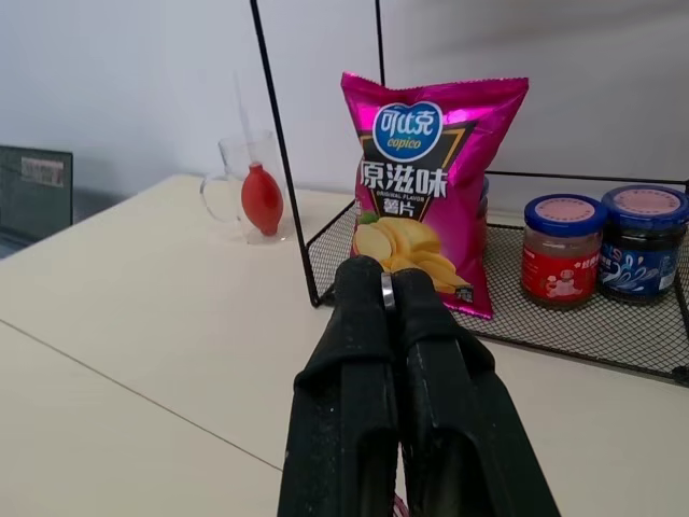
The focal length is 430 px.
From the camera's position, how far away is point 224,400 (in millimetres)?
318

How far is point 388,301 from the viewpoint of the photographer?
9.0 centimetres

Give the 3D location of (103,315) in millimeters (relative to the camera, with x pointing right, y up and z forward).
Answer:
(-246, -57, 437)

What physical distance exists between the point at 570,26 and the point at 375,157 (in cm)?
24.0

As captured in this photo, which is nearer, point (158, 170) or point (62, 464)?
point (62, 464)

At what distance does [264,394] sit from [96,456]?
0.395 feet

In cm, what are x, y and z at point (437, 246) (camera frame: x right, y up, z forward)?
(7.4, 1.1, 32.0)

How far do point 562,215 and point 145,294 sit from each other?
0.412 meters

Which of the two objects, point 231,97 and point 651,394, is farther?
point 231,97

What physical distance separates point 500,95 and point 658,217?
0.145m

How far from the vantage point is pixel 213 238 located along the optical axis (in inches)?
21.90

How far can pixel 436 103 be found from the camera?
0.301 meters

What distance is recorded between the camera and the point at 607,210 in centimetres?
31.9

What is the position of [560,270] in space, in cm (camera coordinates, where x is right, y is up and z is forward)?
(17.0, -0.8, 32.4)

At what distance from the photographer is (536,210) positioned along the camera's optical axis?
33.2 centimetres

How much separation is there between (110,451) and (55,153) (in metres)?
0.841

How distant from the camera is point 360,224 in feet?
1.163

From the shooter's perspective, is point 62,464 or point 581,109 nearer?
point 62,464

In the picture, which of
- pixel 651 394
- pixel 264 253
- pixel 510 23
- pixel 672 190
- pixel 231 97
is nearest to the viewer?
pixel 651 394

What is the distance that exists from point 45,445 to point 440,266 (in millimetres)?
320

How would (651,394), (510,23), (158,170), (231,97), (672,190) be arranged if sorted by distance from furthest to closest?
(158,170), (231,97), (510,23), (672,190), (651,394)

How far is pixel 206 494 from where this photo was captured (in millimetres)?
256

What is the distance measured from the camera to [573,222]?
0.307 meters
